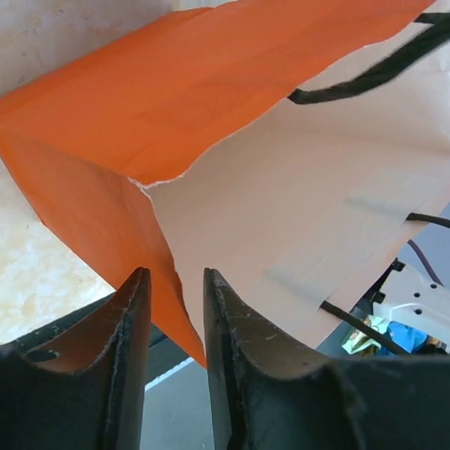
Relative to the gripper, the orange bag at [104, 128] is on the left.
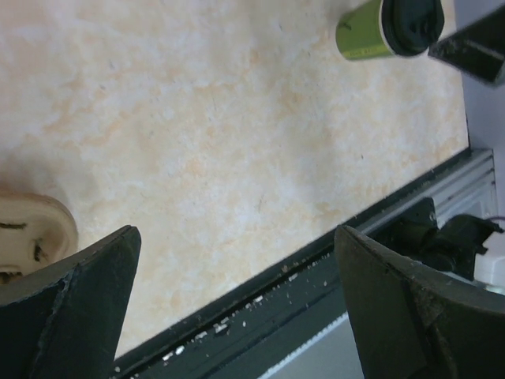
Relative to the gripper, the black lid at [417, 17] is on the right.
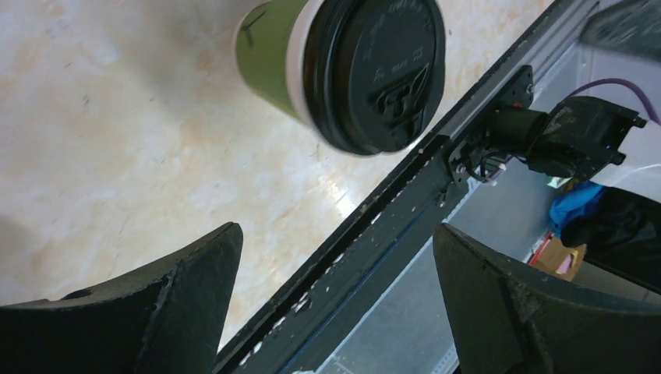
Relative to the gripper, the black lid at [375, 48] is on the right.
